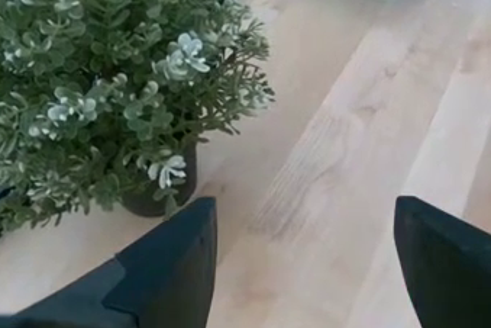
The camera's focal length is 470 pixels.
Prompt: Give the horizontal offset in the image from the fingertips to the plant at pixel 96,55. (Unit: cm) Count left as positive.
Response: 8.9

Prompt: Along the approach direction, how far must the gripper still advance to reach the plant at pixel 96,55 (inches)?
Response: 4.7

